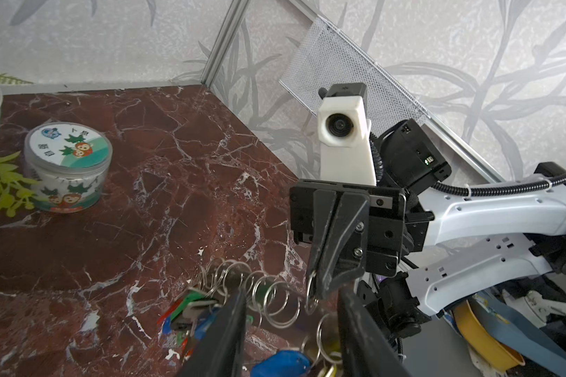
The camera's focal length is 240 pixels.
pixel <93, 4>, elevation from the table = 5.7 inches
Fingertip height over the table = 11.9 inches
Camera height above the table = 15.0 inches
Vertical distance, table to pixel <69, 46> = 2.4 inches
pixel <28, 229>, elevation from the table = 0.0 inches
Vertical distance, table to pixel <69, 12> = 4.8 inches
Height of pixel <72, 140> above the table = 3.4 inches
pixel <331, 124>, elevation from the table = 12.9 inches
